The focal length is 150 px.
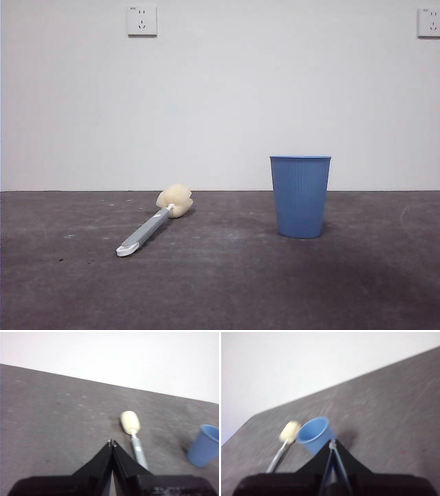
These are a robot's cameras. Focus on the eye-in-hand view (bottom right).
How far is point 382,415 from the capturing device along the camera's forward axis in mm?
444

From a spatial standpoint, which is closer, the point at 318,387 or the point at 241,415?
the point at 318,387

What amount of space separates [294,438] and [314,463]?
46.6 cm

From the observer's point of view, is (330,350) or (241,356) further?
(241,356)

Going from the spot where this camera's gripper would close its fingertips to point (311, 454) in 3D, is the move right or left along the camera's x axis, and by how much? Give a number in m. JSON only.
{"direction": "left", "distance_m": 0.062}

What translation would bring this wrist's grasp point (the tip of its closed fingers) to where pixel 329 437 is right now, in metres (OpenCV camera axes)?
(-0.009, 0.027, 0.203)

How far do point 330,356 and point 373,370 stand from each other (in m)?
0.22

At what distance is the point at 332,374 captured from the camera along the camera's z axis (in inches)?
31.26

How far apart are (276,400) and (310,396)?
0.853 ft

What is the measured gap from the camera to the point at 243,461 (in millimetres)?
598

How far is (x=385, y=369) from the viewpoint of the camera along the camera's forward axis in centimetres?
68.5

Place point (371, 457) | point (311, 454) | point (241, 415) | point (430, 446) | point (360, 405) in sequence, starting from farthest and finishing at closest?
point (241, 415) > point (360, 405) > point (311, 454) > point (371, 457) > point (430, 446)

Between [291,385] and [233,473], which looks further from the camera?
[291,385]

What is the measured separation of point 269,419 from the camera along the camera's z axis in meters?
0.85

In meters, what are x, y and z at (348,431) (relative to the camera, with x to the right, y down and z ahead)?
(0.045, 0.055, 0.456)

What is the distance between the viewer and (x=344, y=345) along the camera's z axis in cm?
69.7

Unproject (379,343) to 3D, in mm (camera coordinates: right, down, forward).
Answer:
(198, -303, 668)

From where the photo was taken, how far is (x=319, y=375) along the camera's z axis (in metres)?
0.81

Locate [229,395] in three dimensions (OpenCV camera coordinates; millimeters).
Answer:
(-675, -116, 1003)

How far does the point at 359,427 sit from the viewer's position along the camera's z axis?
45.0 centimetres

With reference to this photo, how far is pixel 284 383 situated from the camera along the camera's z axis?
880 mm

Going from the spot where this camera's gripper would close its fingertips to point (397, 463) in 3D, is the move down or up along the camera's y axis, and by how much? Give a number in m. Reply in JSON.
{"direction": "down", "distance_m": 0.073}

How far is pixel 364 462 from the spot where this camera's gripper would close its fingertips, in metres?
0.24

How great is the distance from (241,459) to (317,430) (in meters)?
0.43

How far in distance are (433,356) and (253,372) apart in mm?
875

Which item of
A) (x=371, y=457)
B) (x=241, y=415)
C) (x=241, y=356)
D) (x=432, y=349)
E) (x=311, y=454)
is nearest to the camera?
(x=371, y=457)

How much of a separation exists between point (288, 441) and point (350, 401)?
0.897 ft
